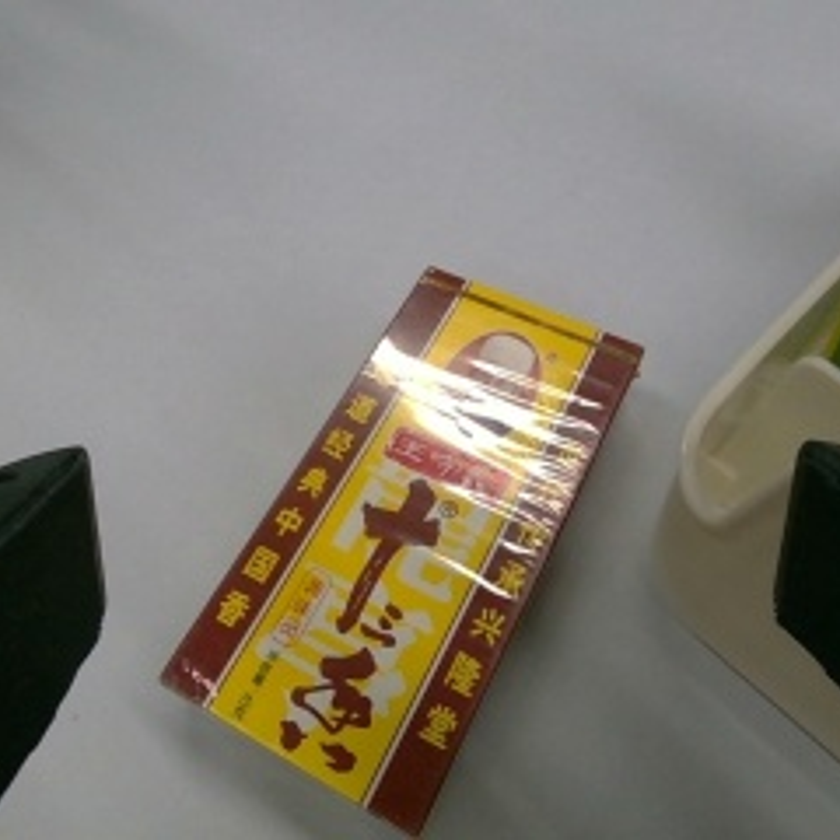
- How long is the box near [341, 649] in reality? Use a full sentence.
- Physically, the box near [341, 649] is about 11.8 cm in length.
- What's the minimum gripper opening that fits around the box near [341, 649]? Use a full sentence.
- Side to side, the width of the box near [341, 649] is about 5.8 cm.
